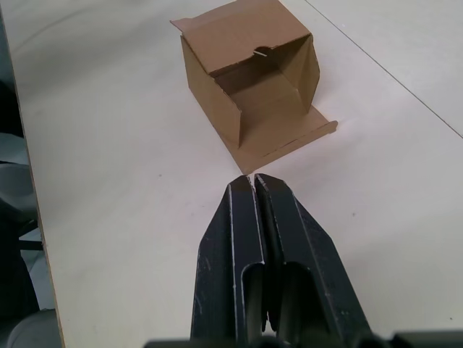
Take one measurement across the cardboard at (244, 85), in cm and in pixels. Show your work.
Actual size: about 12.1 cm
Opposite edges: (198, 101), (317, 62)
Apparent size = sqrt((317 - 198)^2 + (101 - 62)^2) = 125 px
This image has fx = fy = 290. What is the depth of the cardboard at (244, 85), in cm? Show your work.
Distance = focal length * actual size / apparent size = 290 * 12.1 / 125 = 28.1 cm
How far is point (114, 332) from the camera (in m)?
0.211
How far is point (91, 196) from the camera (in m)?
0.264
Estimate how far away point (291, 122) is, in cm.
28.7
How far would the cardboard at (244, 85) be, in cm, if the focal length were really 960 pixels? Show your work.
Distance = focal length * actual size / apparent size = 960 * 12.1 / 125 = 92.9 cm
